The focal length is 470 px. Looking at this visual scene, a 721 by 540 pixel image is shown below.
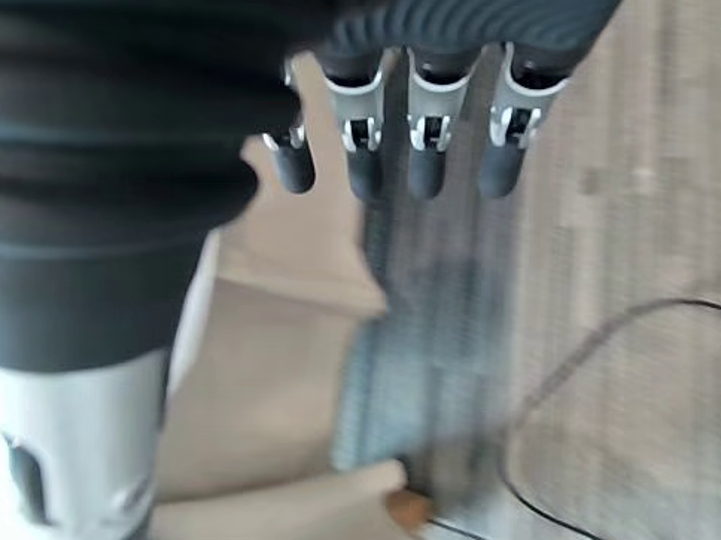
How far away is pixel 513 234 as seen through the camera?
67.6 centimetres

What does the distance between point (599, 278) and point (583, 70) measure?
0.302 metres

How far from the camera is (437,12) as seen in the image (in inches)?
3.07

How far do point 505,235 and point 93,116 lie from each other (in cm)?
67.6

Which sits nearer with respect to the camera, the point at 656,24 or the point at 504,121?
the point at 504,121

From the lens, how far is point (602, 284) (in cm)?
60.1

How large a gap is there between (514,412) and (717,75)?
1.639 feet

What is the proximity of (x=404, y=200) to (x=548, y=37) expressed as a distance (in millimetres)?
703

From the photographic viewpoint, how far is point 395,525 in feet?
1.807

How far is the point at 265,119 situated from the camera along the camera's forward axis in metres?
0.065

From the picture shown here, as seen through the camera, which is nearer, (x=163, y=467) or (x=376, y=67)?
(x=376, y=67)

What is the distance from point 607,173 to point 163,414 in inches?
26.48

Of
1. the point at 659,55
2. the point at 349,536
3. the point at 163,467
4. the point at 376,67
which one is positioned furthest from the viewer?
the point at 659,55

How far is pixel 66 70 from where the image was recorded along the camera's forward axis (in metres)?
0.047

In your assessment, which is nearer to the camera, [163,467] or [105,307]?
[105,307]

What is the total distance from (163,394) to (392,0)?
0.238 ft

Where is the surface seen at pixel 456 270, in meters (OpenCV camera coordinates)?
(0.147, 0.000, 0.712)

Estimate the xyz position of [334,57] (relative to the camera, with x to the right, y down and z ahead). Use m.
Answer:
(-0.006, -0.052, 0.115)

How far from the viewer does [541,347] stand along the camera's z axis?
2.051 feet

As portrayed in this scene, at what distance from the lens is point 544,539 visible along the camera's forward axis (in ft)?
1.897

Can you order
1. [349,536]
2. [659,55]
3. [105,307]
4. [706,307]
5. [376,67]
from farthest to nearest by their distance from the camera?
[659,55]
[706,307]
[349,536]
[376,67]
[105,307]

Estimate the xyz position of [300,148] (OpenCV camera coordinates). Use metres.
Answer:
(-0.019, -0.038, 0.146)

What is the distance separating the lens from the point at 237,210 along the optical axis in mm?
68
